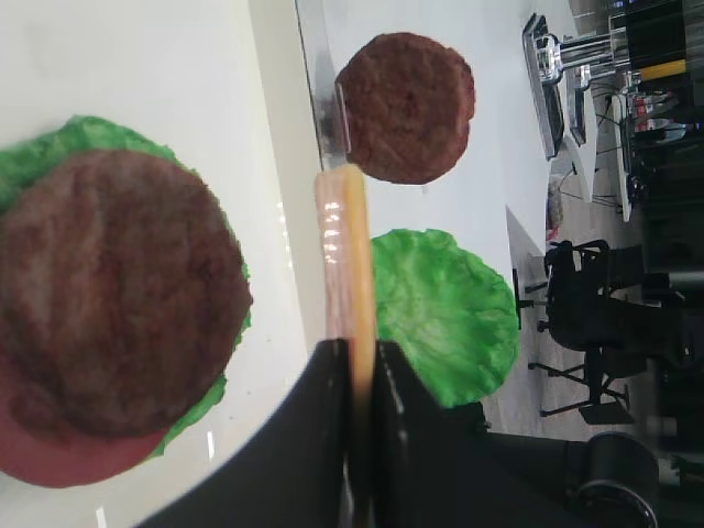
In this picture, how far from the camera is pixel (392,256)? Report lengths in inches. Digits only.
13.3
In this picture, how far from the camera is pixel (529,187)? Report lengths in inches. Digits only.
40.1
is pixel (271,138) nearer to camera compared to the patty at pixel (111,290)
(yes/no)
no
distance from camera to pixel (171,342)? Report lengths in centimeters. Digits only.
17.7
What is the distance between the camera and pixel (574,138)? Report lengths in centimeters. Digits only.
150.1
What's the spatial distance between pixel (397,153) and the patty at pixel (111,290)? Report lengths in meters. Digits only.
0.196
